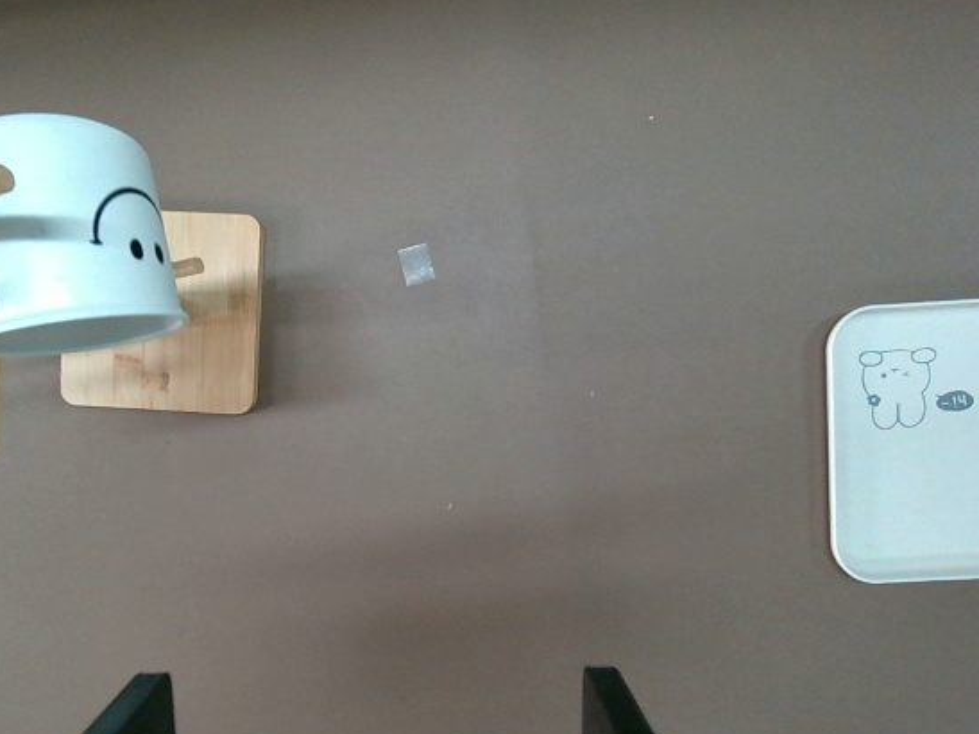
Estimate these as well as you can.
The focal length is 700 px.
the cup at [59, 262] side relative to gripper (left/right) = left
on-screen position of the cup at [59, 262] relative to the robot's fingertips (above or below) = above
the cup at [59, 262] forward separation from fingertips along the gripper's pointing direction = 5.0 inches
